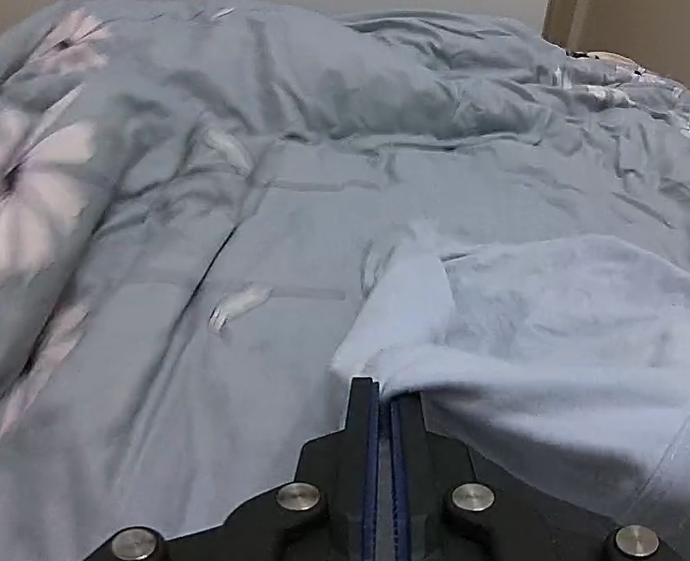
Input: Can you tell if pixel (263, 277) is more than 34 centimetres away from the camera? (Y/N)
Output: Y
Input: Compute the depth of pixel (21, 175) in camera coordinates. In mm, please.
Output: The depth is 396 millimetres.
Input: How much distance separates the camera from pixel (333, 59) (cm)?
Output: Pixel (333, 59) sits about 69.1 centimetres away.
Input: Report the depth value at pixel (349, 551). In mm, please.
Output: 73 millimetres from the camera.
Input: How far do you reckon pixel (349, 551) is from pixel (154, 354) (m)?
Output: Approximately 0.358 metres.
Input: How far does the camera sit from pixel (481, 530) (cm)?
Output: The depth is 7.1 centimetres.
